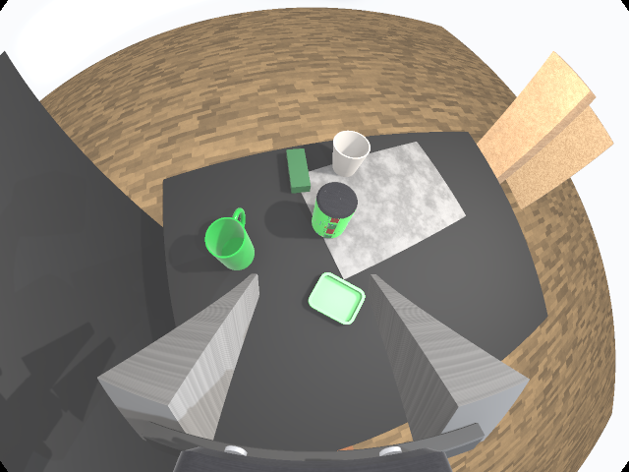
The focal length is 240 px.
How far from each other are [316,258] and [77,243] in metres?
0.497

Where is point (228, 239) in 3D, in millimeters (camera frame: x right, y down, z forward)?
(-179, 7, 478)

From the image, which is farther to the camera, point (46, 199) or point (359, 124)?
point (359, 124)

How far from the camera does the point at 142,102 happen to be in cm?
181.2

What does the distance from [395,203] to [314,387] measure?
0.446 m

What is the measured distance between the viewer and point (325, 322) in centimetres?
44.9

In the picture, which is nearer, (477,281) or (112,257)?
(112,257)

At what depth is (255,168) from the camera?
551 millimetres

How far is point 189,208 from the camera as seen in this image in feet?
1.643

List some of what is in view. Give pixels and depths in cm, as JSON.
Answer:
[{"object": "cup", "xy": [351, 148], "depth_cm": 54.7}, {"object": "mug", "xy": [230, 241], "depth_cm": 48.1}, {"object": "block", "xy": [298, 170], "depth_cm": 52.6}, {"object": "tray", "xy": [336, 298], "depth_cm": 46.4}, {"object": "can", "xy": [333, 209], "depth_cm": 40.7}]

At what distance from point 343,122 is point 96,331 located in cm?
202.8

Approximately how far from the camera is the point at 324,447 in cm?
35.5

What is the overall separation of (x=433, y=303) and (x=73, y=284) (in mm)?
730

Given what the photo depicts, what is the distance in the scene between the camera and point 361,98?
6.536 ft

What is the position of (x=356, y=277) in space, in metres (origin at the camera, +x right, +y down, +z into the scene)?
(0.086, 0.086, 0.484)

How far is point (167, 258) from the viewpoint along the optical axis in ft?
1.503

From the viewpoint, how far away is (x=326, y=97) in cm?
194.7

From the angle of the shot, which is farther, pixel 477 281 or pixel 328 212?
pixel 477 281
